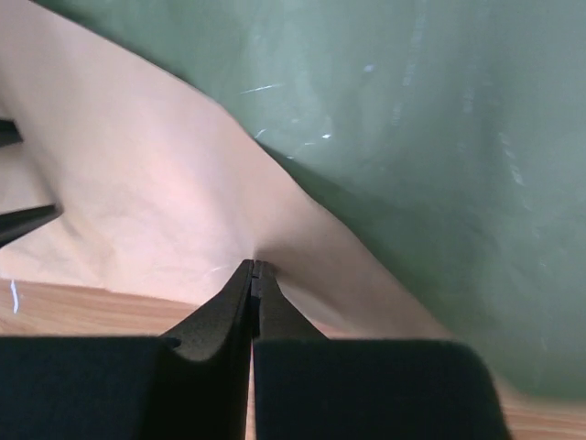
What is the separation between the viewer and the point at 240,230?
0.491ft

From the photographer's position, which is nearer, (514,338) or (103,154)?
(514,338)

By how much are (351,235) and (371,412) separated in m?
0.103

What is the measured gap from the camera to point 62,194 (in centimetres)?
17.2

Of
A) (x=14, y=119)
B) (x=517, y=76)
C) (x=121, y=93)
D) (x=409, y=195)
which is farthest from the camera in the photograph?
(x=14, y=119)

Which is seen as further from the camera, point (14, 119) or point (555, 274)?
point (14, 119)

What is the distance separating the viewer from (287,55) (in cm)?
11.5

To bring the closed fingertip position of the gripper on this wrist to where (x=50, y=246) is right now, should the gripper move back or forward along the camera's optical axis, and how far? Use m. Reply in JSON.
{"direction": "forward", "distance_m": 0.044}

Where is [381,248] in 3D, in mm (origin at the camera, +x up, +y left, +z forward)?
(-9, -28, 130)

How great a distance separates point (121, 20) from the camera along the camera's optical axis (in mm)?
131

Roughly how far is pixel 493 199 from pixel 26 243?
21.5cm

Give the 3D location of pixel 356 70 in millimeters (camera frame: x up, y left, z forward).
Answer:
(41, -17, 109)

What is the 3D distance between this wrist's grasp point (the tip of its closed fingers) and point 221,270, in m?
0.021

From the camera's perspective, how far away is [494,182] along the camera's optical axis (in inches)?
4.24

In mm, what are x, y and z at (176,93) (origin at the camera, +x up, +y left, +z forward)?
(44, 41, 134)

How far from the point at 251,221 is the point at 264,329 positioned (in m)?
0.069

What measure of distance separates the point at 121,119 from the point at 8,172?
8.3cm

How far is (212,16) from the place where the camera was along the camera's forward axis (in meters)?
0.118

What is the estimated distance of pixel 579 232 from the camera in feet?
0.344

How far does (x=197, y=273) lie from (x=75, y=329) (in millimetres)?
124

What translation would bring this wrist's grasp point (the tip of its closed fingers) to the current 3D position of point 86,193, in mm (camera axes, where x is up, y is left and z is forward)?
(30, 76, 17)

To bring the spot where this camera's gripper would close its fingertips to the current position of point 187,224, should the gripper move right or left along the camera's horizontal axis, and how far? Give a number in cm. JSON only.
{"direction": "left", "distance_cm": 2.9}

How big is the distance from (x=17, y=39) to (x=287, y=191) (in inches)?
4.78

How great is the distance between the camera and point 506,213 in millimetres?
110

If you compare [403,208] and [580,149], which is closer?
[580,149]

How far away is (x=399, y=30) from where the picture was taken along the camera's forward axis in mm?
101

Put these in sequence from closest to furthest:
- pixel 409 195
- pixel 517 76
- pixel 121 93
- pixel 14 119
pixel 517 76 < pixel 409 195 < pixel 121 93 < pixel 14 119
